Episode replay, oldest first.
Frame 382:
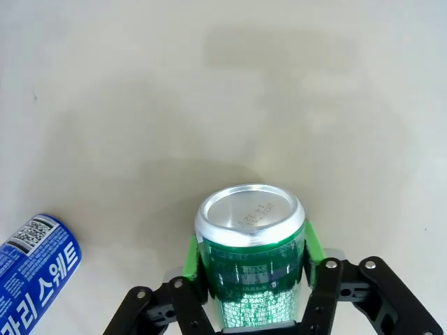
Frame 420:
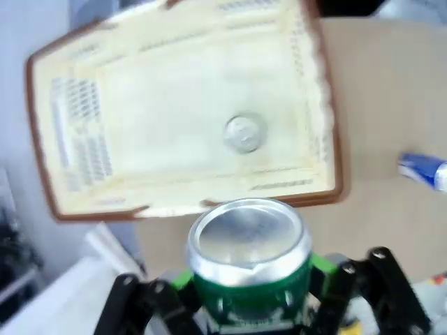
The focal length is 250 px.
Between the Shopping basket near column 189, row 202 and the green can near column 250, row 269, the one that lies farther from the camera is the Shopping basket.
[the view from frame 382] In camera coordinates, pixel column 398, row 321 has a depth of 0.063 metres.
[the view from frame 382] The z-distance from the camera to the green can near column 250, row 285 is 0.104 metres.
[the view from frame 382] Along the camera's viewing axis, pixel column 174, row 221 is 0.150 metres out.
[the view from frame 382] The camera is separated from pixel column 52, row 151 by 0.136 metres.
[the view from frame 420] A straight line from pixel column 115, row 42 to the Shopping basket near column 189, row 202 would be 0.249 metres long.
